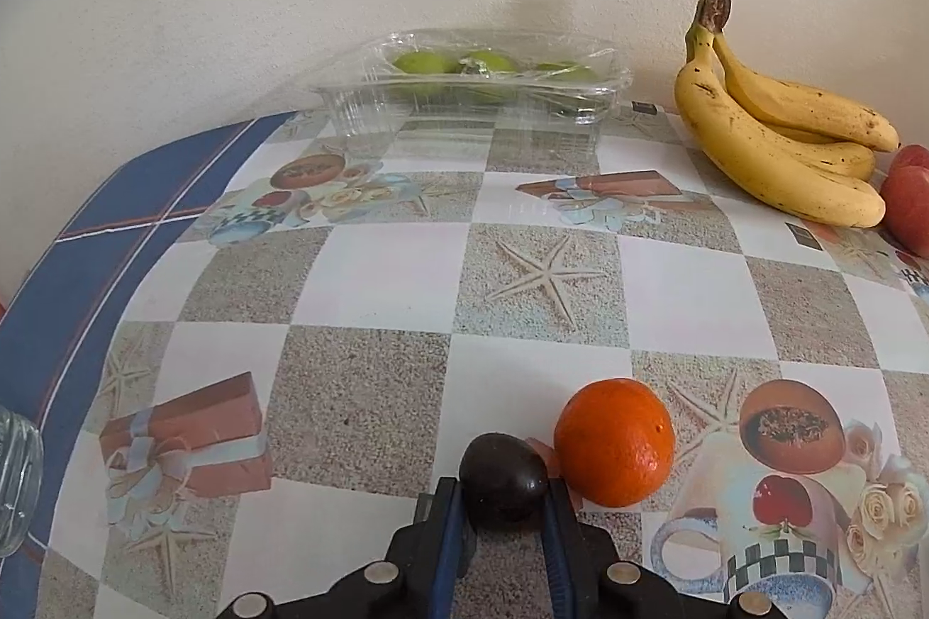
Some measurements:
Suppose you stand behind the camera facing the same way. Which shoulder, left or right, is the orange near [613, 431] closer to? -> Right
The orange near [613, 431] gets reached by a sideways scan starting at the image centre if the scan goes which way, left or right? -> Right
